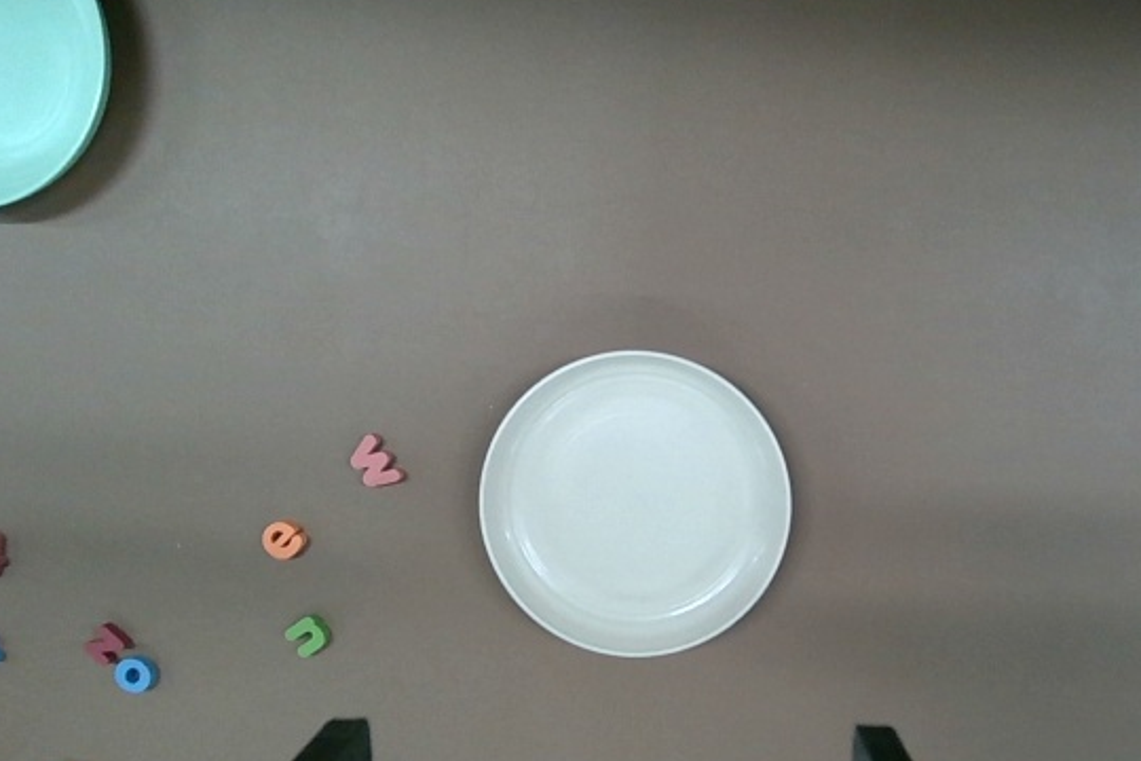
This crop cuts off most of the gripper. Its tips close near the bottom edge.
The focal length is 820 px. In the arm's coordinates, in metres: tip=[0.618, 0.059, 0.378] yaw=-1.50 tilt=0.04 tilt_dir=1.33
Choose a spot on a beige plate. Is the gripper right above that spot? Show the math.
Beige plate: at (637, 502)
Spot straight below the gripper: (672, 476)
Error right in the image ≈ -0.023 m
Error up in the image ≈ -0.017 m
Image right, in the arm's axes = (cos(yaw), sin(yaw)) = (cos(-1.50), sin(-1.50)) = (0.071, -0.997)
Image up, in the arm's axes = (-sin(yaw), cos(yaw)) = (0.997, 0.071)
Move = error right · image right + error up · image up = -0.023 · (0.071, -0.997) + (-0.017) · (0.997, 0.071) = (-0.019, 0.022) m
New position = tip + move = (0.618, 0.059) + (-0.019, 0.022) = (0.599, 0.081) m
Length of the move = √((-0.019)² + 0.022²) = 0.029 m
Lined up (within 0.02 m)? 0.029 ≥ 0.02, so no
